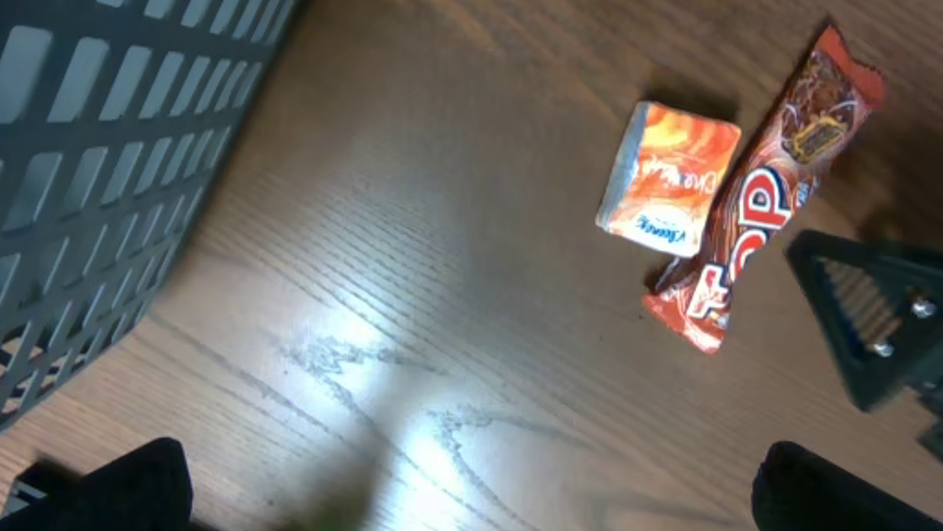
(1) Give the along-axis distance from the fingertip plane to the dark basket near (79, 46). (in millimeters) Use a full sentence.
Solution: Depth-wise, along the approach, the dark basket near (79, 46) lies in front of the fingers by 103mm.
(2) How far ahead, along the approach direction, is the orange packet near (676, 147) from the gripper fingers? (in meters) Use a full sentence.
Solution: In the pointing direction, the distance still to close between the jaws and the orange packet near (676, 147) is 0.23m.
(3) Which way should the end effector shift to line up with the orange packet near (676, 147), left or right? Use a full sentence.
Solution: To reach the orange packet near (676, 147), the hand has to go right.
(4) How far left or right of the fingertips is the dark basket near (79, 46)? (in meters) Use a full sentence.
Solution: Centering the tool tip on the dark basket near (79, 46) calls for a sideways translation of 0.11m left.
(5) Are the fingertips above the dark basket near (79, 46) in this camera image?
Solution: No.
